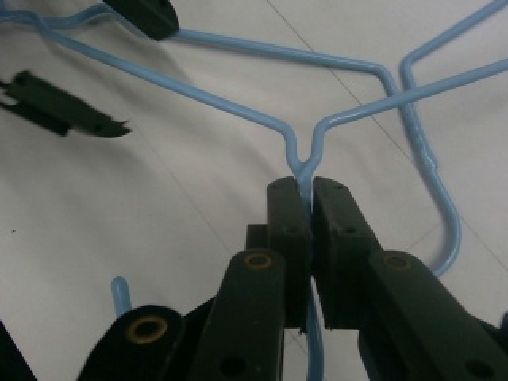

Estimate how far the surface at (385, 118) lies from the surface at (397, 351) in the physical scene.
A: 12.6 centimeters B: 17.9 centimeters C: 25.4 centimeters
A
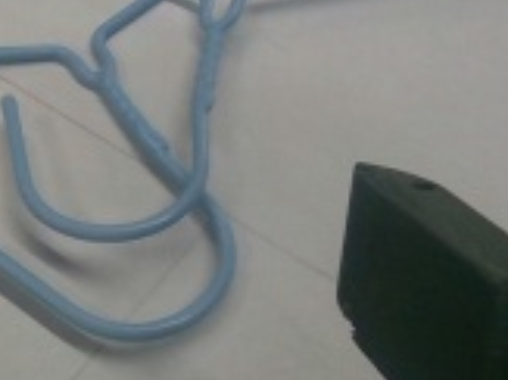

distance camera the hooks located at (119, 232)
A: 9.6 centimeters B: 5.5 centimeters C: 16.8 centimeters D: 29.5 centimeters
C
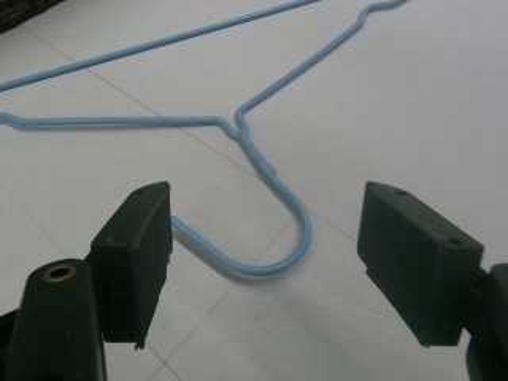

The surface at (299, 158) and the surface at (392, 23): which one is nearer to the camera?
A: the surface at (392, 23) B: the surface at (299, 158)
B
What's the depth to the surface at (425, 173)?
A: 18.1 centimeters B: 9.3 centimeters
A
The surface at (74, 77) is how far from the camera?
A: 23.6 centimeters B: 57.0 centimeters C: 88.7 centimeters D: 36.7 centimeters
A
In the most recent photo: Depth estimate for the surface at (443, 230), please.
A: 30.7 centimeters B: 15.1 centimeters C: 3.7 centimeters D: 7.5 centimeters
D
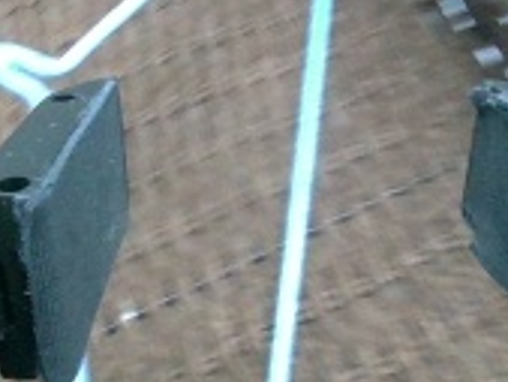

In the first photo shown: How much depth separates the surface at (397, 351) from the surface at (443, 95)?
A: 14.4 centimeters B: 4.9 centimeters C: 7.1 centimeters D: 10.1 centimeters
D
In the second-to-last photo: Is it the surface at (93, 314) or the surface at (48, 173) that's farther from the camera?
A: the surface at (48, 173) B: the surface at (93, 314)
A
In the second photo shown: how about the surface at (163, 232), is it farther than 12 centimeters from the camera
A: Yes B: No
A
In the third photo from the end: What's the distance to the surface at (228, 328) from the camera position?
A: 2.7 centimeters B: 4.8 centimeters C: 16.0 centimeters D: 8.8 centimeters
C
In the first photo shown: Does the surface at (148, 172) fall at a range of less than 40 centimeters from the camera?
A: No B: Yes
B
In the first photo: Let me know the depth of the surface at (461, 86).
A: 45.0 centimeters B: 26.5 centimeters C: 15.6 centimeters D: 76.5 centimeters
C
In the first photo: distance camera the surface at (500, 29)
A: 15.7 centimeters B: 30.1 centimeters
A
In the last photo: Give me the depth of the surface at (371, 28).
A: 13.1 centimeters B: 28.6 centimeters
B
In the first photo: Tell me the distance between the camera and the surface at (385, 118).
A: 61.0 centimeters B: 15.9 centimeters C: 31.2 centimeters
B
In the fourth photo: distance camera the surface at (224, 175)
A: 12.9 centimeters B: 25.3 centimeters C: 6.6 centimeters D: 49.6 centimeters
B
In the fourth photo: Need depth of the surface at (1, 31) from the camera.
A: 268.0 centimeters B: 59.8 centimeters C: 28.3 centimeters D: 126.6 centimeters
C
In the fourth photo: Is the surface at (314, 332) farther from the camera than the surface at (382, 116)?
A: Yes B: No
B
